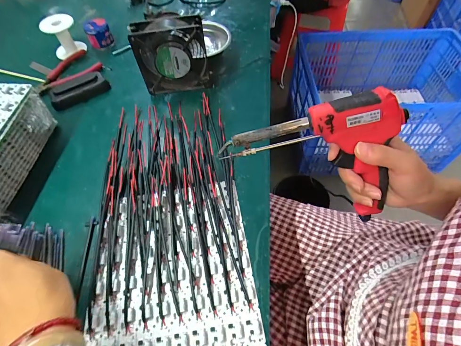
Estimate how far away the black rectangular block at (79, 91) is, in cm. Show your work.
Edge pixels: (51, 104), (107, 80)
Real size ≈ 11.7 cm
Size in the image = sqrt((107 - 51)^2 + (104 - 80)^2) = 61 px
Focal length ≈ 270 px
Depth = focal length * real size / size in the image = 270 * 11.7 / 61 = 51.8 cm
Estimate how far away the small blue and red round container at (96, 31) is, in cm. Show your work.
Edge pixels: (92, 18), (105, 48)
Real size ≈ 7.1 cm
Size in the image = sqrt((105 - 92)^2 + (48 - 18)^2) = 33 px
Depth = focal length * real size / size in the image = 270 * 7.1 / 33 = 58.1 cm
